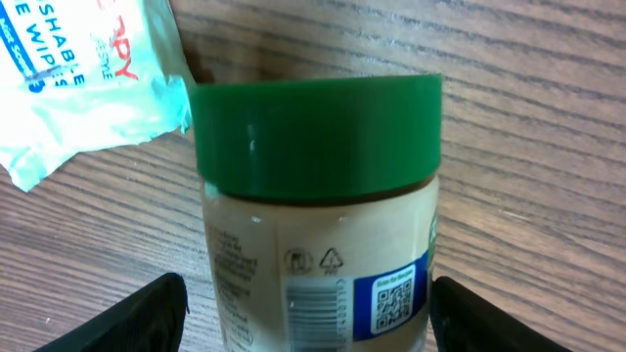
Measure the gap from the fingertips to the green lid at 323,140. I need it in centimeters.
5.3
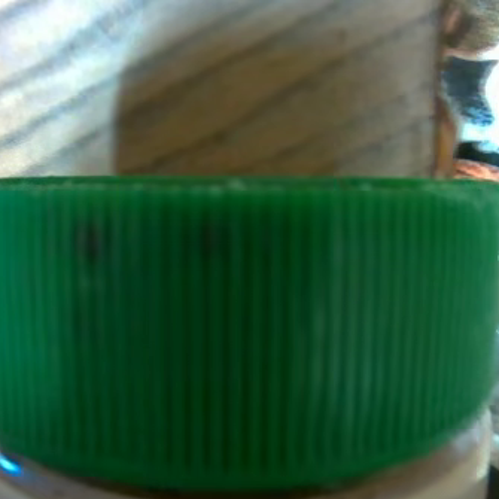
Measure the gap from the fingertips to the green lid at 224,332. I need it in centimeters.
5.0
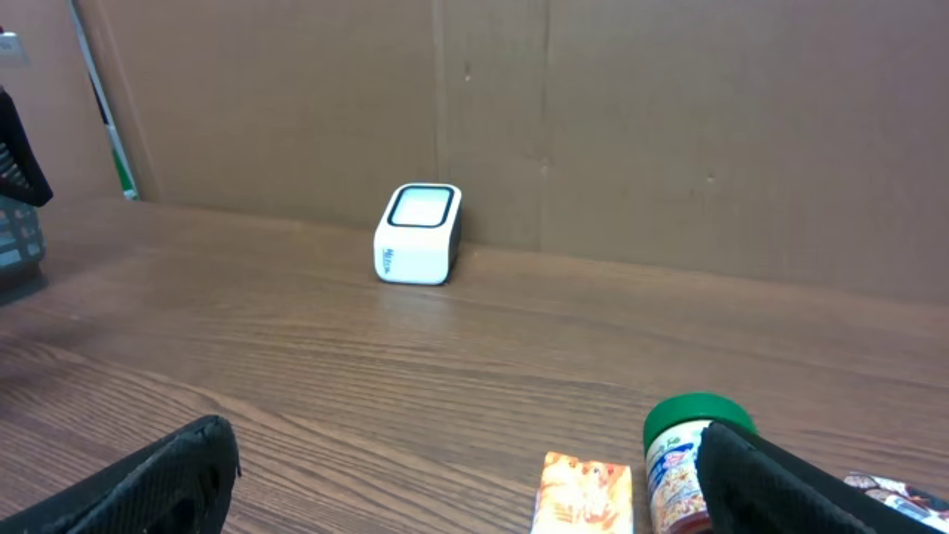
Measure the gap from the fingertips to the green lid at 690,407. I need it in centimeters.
22.9
